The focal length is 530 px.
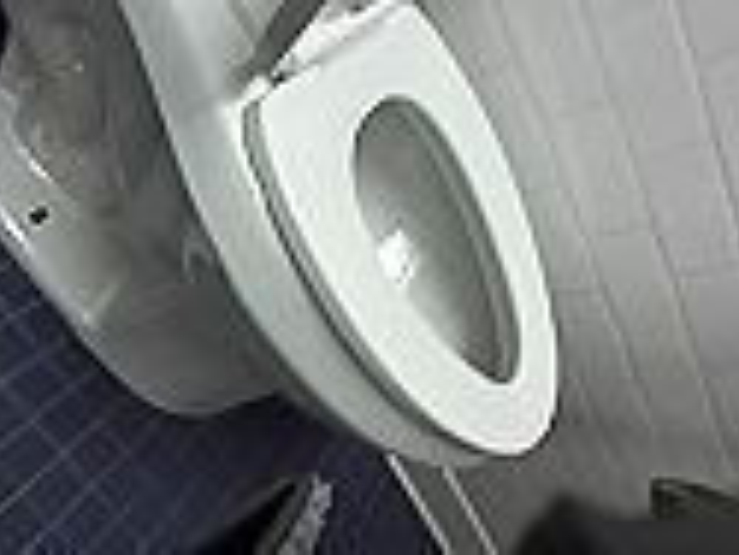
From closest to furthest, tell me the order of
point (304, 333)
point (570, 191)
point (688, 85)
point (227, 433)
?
point (304, 333), point (688, 85), point (570, 191), point (227, 433)

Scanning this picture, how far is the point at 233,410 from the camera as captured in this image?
772 mm

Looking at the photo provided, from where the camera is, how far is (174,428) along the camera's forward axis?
70.5 cm

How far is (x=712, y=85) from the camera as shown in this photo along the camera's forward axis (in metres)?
0.52

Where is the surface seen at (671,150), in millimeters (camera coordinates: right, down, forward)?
(325, -137, 565)

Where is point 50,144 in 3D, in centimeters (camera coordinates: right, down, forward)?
(-35.0, -14.6, 59.2)

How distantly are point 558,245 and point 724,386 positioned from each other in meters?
0.28

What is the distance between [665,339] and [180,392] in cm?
61.7

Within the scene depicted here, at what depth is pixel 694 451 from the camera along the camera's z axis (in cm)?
72.9

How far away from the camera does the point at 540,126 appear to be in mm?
611

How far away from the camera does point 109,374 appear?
0.67 meters

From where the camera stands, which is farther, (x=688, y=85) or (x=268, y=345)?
(x=688, y=85)

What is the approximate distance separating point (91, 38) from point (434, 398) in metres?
0.39

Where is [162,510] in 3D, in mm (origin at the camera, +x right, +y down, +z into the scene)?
(-264, 298, 672)

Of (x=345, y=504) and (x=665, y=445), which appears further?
(x=345, y=504)

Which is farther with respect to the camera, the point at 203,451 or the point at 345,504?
the point at 345,504

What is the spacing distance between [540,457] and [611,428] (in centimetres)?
14.1

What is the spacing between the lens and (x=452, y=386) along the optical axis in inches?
16.04

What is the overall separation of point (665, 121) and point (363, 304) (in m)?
0.41

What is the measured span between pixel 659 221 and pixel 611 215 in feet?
0.17

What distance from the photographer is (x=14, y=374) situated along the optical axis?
602 millimetres

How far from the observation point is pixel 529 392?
49.3cm

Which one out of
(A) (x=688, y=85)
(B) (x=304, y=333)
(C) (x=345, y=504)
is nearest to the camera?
(B) (x=304, y=333)
